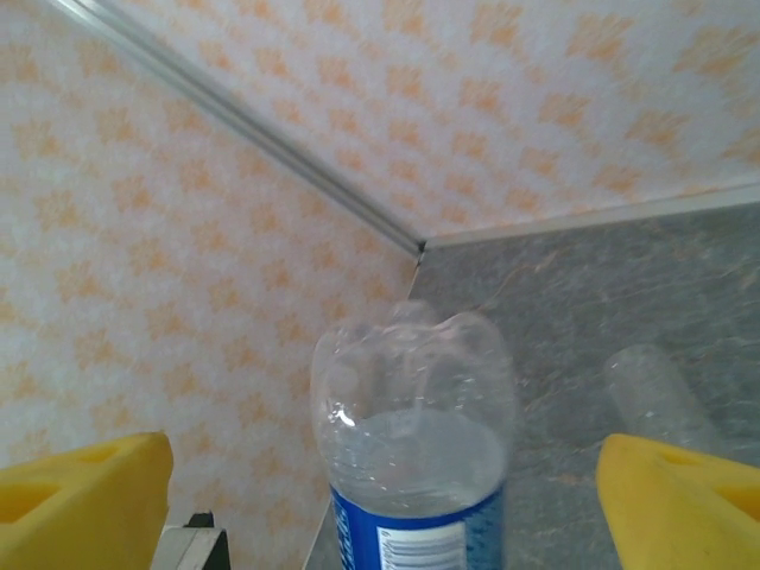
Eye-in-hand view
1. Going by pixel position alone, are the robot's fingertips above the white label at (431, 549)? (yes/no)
yes
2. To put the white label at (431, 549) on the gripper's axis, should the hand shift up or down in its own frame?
down
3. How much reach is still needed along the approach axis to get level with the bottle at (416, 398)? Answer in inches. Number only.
1.3
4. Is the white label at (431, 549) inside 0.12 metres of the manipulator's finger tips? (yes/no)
yes
